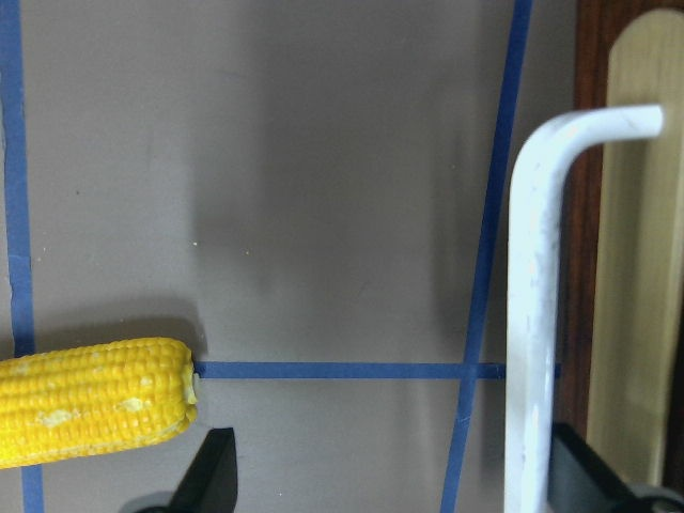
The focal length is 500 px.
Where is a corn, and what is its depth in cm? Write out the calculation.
Pixel: (118, 395)
Endpoints: (85, 347), (102, 453)
Apparent size = √((102 - 85)² + (453 - 347)²) = 107 px
Actual size ≈ 4.8 cm
Distance = focal length × actual size / apparent size = 500 × 4.8 / 107 = 22.4 cm
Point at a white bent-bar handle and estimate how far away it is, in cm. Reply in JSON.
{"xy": [547, 155], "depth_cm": 11.0}
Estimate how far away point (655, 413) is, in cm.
14.9
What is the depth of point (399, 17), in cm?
24.5
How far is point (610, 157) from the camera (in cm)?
16.8
